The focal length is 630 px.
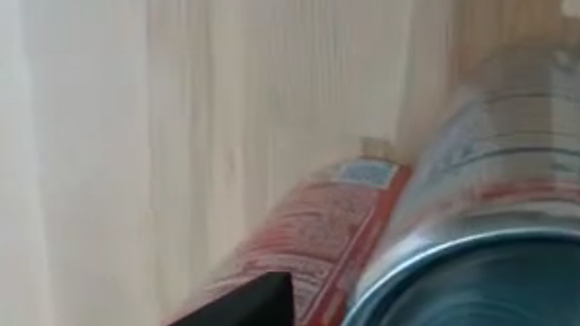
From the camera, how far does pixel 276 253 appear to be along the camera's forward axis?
0.138 meters

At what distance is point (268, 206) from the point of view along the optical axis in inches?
8.97

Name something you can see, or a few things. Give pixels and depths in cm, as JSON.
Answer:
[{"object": "red can", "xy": [317, 257], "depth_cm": 13.4}]

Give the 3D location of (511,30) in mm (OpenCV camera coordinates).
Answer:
(65, -40, 179)

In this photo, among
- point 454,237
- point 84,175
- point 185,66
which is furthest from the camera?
point 84,175

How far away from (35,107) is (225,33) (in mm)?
81

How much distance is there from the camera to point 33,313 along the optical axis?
283 millimetres

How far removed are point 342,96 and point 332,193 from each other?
0.142 ft

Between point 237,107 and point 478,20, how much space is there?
0.085m

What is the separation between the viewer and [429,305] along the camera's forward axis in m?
0.077

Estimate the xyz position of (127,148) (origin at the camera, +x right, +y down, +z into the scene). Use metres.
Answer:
(-0.056, -0.005, 0.241)

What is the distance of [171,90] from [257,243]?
0.312 feet

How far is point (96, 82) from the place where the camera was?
0.236 metres

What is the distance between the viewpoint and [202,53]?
21.8 centimetres

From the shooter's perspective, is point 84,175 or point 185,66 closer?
point 185,66

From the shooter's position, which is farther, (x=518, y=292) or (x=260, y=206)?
(x=260, y=206)

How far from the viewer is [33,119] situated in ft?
0.822

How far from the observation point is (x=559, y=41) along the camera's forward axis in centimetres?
17.5
